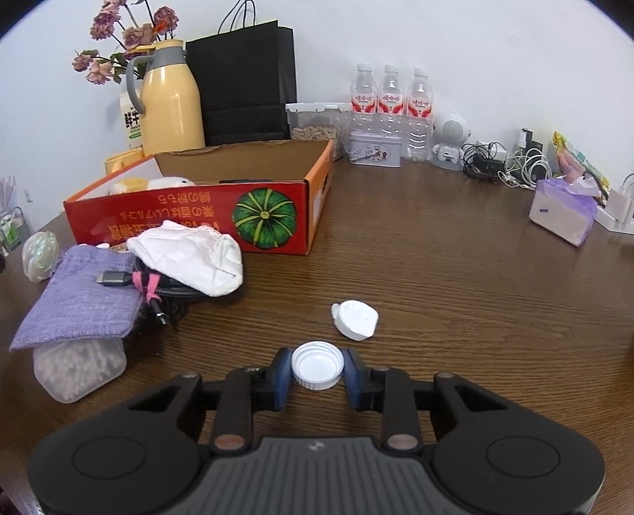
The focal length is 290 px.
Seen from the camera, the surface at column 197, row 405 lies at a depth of 8 centimetres.
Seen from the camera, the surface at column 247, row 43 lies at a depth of 46 centimetres.
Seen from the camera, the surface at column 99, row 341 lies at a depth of 14 centimetres.
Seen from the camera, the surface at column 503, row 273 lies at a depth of 25 centimetres.
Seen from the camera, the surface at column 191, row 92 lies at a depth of 46 centimetres.
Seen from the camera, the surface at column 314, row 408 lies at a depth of 15 centimetres.
